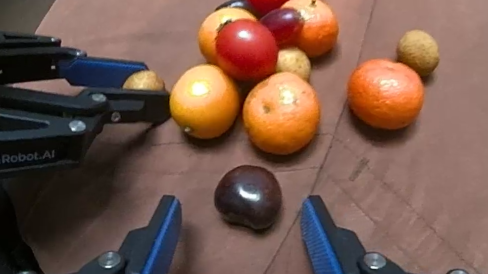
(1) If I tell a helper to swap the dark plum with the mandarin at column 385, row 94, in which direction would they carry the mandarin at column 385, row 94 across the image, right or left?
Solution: left
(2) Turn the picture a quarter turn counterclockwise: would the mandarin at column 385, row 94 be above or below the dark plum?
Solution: above
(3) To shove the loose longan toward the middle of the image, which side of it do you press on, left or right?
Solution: right
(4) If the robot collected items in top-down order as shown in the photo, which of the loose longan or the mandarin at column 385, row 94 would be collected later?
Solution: the mandarin
